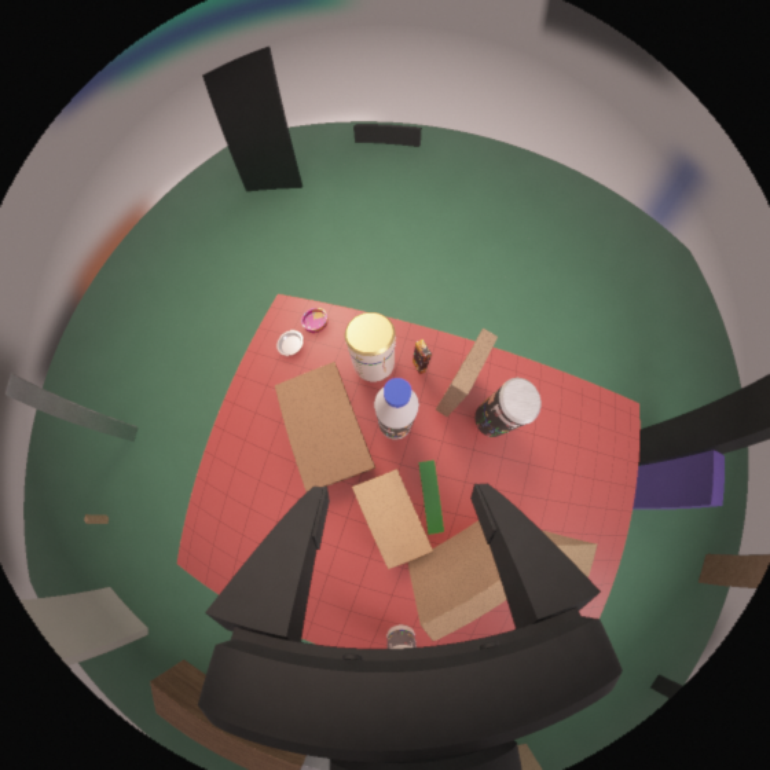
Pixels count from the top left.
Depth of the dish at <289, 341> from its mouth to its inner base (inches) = 0.3
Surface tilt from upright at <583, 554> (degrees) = 90
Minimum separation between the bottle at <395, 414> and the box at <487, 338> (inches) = 1.8
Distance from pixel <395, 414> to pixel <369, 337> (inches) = 5.0
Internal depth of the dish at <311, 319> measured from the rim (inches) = 0.4
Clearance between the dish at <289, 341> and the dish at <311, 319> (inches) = 0.6
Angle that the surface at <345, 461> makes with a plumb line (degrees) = 90
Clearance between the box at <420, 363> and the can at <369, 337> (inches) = 1.3
